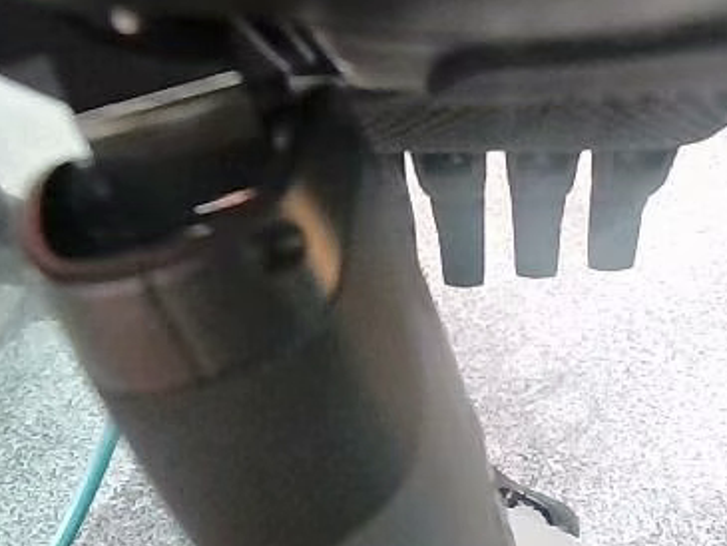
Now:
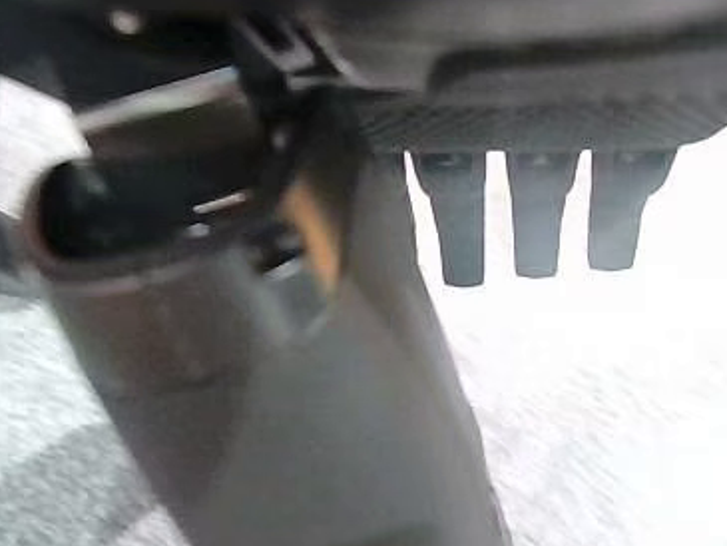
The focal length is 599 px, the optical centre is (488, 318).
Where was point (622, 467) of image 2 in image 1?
[656, 394]
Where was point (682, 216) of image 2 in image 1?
[705, 161]
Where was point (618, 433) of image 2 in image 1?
[652, 365]
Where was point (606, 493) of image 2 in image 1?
[643, 417]
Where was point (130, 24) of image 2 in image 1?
on the gripper
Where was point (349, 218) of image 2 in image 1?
on the gripper
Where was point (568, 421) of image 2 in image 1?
[606, 358]
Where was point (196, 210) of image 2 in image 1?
on the gripper
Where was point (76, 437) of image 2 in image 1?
hidden
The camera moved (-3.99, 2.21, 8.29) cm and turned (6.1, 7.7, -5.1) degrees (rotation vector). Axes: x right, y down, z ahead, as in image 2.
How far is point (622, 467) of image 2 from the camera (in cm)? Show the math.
Match in image 1: (656, 394)
Lens distortion: small
Corrected for the turn = (656, 394) rotated by (-6.1, -7.7, 5.1) degrees = (564, 468)
Disparity in x = 564 − 622 = -58 px
Pixels from centre = 564 − 488 = 76 px
Depth = (focal length × move right − pixels from centre × move ahead) ÷ disparity = (599 × (-3.99) − 76 × 8.29) ÷ (-58) = (-2390.01 − 630.04) ÷ (-58) = -3020.05 ÷ (-58) = 52.1 cm
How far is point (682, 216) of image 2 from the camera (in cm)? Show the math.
Match in image 1: (705, 161)
Lens distortion: small
Corrected for the turn = (705, 161) rotated by (-6.1, -7.7, 5.1) degrees = (624, 247)
Disparity in x = 624 − 682 = -58 px
Pixels from centre = 624 − 488 = 136 px
Depth = (focal length × move right − pixels from centre × move ahead) ÷ disparity = (599 × (-3.99) − 136 × 8.29) ÷ (-58) = (-2390.01 − 1127.44) ÷ (-58) = -3517.45 ÷ (-58) = 60.6 cm
